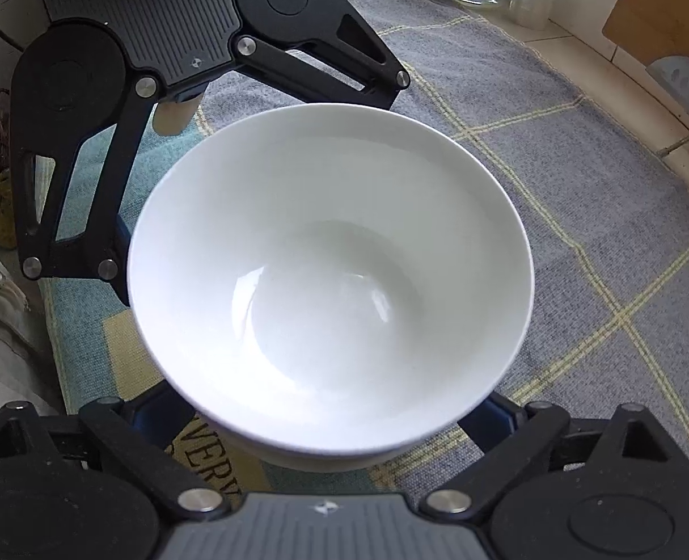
Question: Camera-to-spot at pixel <503, 197> range? Round it. Reply in plain English.
Answer: Maybe 12 cm.

Question: Camera-to-spot at pixel <105, 100> range? Round it. Reply in plain English.
Answer: Maybe 11 cm.

Question: Camera-to-bowls at <329, 277> range? Round it. Reply in plain English.
Answer: Maybe 14 cm.

Question: Camera-to-spot at pixel <413, 270> range? Round it. Reply in plain English.
Answer: Maybe 14 cm.

Question: Camera-to-spot at pixel <554, 24> range? Round it. Reply in plain English.
Answer: Maybe 39 cm.

Question: Camera-to-spot at pixel <367, 128> range? Round it. Reply in plain English.
Answer: Maybe 13 cm.

Question: Work out how far the spot at pixel <202, 391> is from the camera's viewpoint. Round it. Reply in plain English.
Answer: Its depth is about 8 cm.

